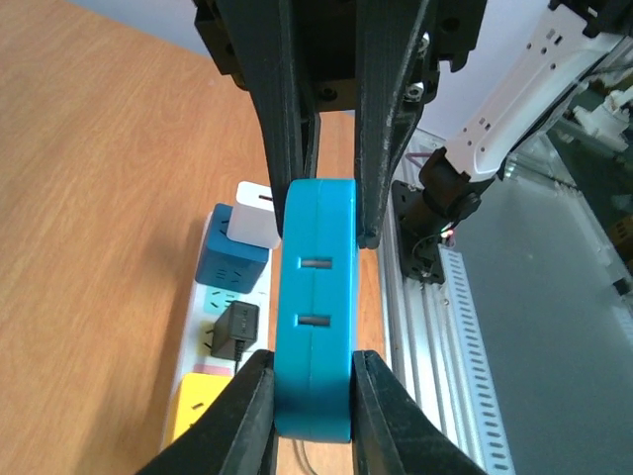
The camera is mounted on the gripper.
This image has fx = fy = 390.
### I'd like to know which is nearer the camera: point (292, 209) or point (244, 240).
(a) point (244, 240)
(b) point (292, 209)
b

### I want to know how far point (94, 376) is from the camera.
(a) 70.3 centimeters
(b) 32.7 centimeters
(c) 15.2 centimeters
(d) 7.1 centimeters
b

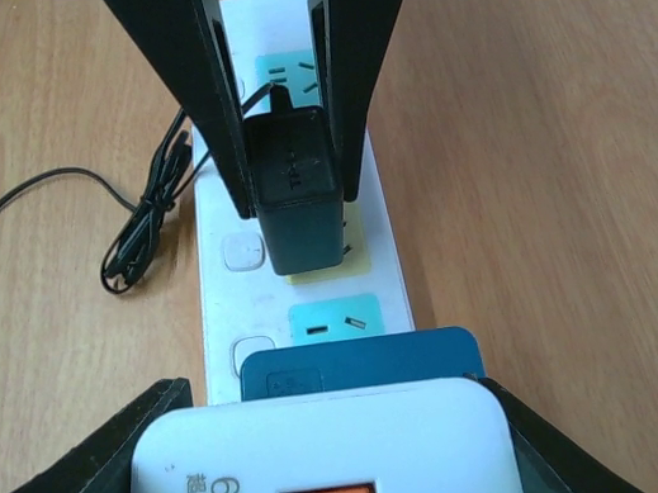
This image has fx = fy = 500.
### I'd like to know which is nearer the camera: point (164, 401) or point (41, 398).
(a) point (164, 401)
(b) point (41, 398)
a

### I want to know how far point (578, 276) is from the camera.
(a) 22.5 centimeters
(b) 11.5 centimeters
a

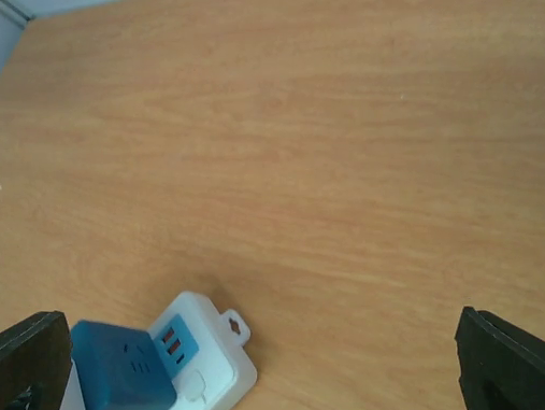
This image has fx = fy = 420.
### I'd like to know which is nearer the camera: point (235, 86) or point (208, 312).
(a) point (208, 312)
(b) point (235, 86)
a

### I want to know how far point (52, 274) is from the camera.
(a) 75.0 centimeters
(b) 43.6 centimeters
b

